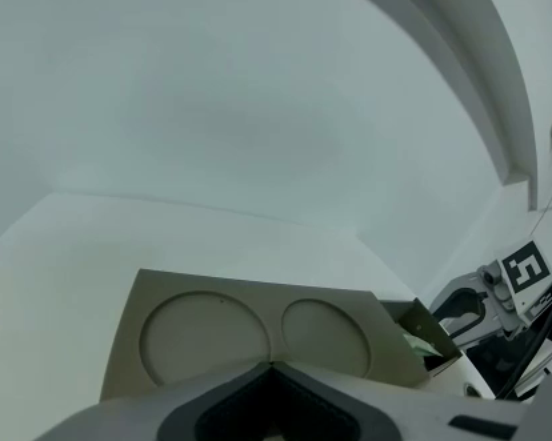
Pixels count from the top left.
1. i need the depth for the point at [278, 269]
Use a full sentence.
The camera's distance to the point at [278, 269] comes out to 0.311 meters.
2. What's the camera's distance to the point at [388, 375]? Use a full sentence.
From the lens, the point at [388, 375] is about 0.119 meters away.
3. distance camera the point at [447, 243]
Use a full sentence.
The point at [447, 243] appears at a camera distance of 0.898 meters.
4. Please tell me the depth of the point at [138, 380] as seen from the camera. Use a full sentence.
The camera's distance to the point at [138, 380] comes out to 0.078 meters.
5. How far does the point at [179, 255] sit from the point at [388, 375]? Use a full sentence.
distance from the point at [388, 375] to the point at [179, 255] is roughly 0.281 meters
